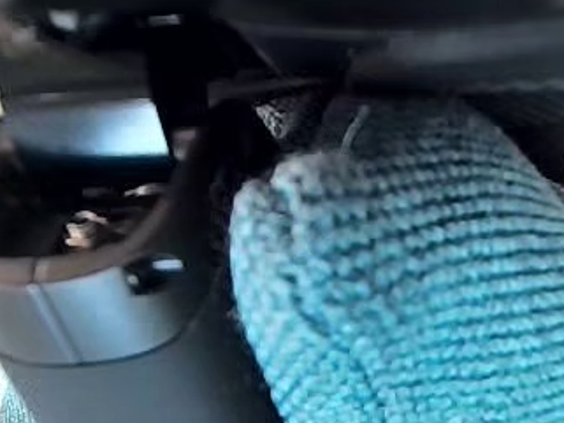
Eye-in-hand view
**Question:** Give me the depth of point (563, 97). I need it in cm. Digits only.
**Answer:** 6.4

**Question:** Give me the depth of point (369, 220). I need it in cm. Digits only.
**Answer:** 5.1

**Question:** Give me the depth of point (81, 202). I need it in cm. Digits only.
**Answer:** 6.5

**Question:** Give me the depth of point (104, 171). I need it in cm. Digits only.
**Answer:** 6.5

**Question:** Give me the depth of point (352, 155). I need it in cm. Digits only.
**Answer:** 5.4

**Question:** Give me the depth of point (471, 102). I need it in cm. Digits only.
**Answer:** 6.3

